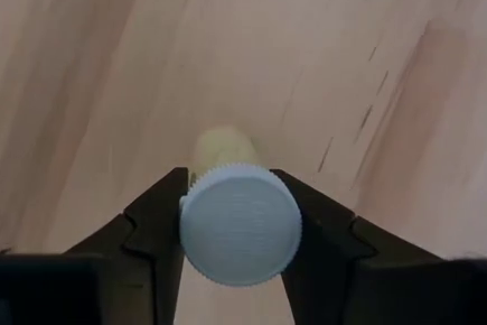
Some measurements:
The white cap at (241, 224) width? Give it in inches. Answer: 1 inch
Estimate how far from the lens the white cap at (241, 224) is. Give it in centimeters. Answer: 8 centimeters
